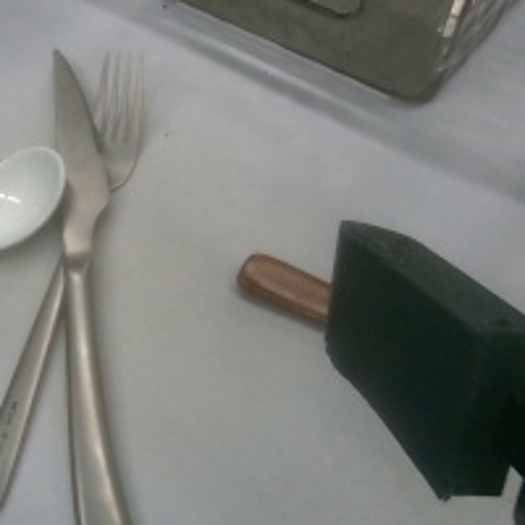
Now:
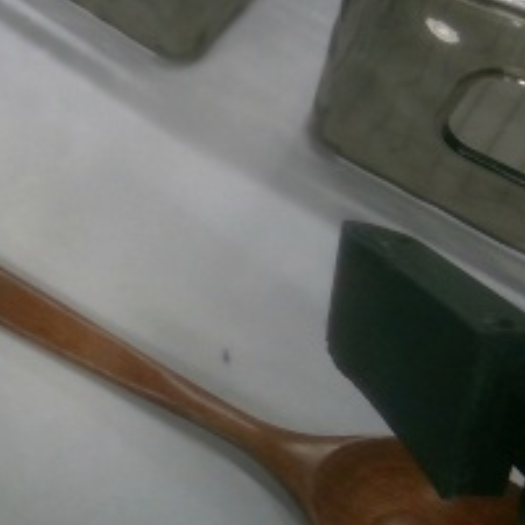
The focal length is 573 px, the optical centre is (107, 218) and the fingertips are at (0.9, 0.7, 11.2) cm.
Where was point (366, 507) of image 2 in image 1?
out of view
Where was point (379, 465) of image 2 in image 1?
out of view
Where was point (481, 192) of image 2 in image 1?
out of view
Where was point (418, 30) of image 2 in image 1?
out of view
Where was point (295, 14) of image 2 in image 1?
[509, 63]
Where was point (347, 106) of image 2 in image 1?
out of view
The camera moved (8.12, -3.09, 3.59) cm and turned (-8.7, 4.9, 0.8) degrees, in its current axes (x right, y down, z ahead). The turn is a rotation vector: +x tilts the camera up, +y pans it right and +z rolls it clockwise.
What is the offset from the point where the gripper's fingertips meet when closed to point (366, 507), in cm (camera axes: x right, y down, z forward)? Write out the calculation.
In image 1: out of view, so can't triangulate
Depth by eye ≈ 13.7 cm
Right of the camera = (x - centre x) · depth / focal length = (366 - 107) · 13.7 / 573 = 6.2 cm
Down from the camera = (y - centre y) · depth / focal length = (507 - 218) · 13.7 / 573 = 6.9 cm
From the fingertips = (right, down, depth) - fingertips = (6.2, 6.9, 13.7) - (0.9, 0.7, 11.2) = (5.3, 6.2, 2.5) cm
Would closing now pinch that exact spot? no
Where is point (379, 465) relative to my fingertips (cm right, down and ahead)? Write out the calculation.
In image 1: out of view, so can't triangulate
Depth by eye ≈ 13.8 cm
Right of the camera = (x - centre x) · depth / focal length = (379 - 107) · 13.8 / 573 = 6.6 cm
Down from the camera = (y - centre y) · depth / focal length = (465 - 218) · 13.8 / 573 = 5.9 cm
From the fingertips = (right, down, depth) - fingertips = (6.6, 5.9, 13.8) - (0.9, 0.7, 11.2) = (5.7, 5.2, 2.6) cm
Would closing now pinch that exact spot? no
